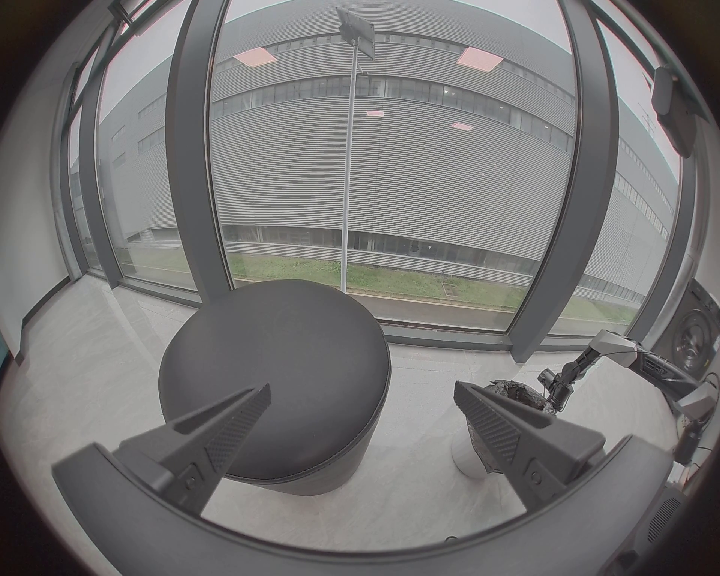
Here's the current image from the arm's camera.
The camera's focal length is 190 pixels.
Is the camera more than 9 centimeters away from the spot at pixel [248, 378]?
Yes
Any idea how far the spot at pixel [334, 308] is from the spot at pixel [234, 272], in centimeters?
80.5 centimeters
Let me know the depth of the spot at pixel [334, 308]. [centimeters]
28.5 centimeters
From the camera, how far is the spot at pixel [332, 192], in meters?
0.624 meters
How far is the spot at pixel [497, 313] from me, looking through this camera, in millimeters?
796 millimeters
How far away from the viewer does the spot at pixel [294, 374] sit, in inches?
7.5 inches
